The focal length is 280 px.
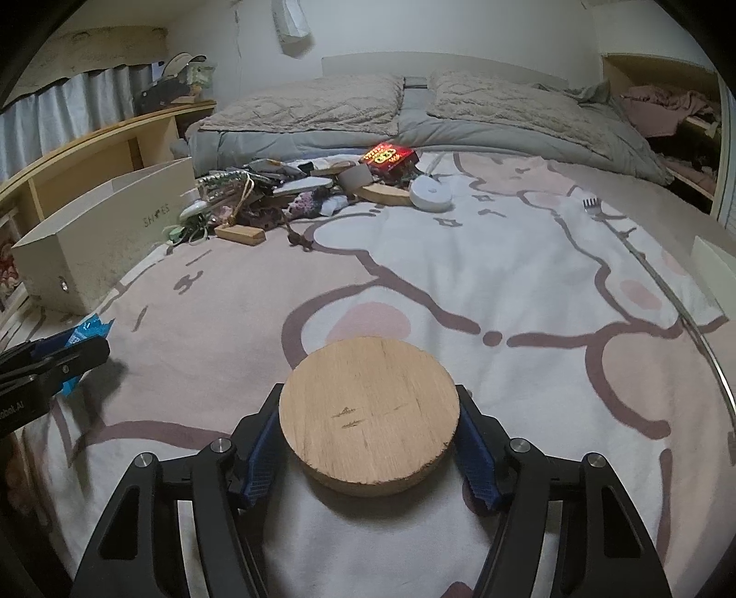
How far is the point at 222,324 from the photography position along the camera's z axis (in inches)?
6.81

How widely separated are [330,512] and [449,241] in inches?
8.87

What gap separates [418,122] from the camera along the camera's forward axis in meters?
0.723

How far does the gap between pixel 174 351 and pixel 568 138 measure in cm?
110.7

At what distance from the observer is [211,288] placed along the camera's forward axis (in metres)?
0.210

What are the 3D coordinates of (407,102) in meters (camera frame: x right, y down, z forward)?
(0.135, -0.792, 0.827)

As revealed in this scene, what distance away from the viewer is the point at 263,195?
1.149 ft

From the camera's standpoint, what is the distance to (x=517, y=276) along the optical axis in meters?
0.192

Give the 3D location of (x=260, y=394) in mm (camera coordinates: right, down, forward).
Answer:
(-55, 39, 130)

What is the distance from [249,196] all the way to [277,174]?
5.0 cm

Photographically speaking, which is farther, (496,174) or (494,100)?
(494,100)

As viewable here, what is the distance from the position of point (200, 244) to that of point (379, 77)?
101.8cm

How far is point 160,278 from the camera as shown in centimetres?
24.2

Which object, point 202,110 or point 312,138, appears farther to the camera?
point 202,110

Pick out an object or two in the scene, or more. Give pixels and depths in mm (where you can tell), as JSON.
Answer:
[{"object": "fork", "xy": [591, 205], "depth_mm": 302}, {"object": "packet", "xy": [90, 329]}, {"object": "round wooden disc", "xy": [368, 410], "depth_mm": 94}]

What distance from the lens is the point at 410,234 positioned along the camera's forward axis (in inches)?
10.12

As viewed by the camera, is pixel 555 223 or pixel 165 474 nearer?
pixel 165 474

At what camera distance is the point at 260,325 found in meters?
0.171
